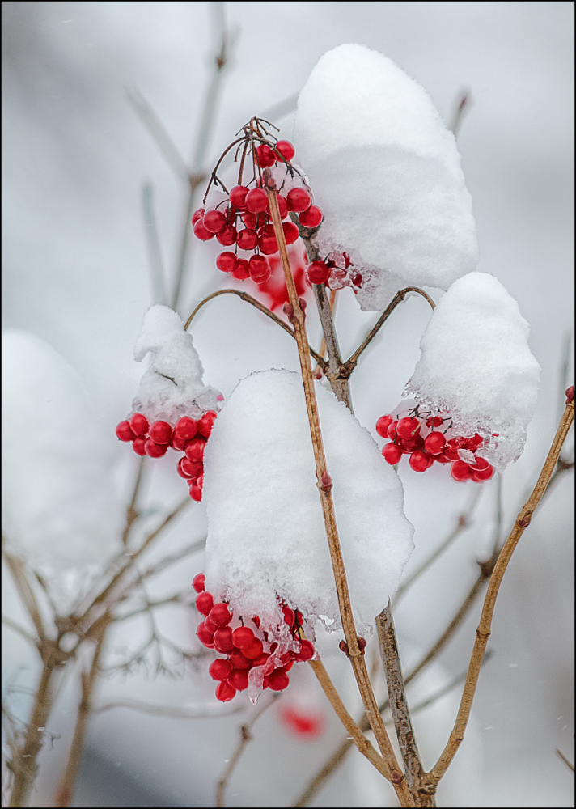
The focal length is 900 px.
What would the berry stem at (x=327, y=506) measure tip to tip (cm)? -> about 25.8 cm
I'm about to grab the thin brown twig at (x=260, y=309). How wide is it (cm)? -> about 0.3 cm
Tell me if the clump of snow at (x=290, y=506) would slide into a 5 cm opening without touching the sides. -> no
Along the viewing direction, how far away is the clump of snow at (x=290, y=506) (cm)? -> about 39.0 cm
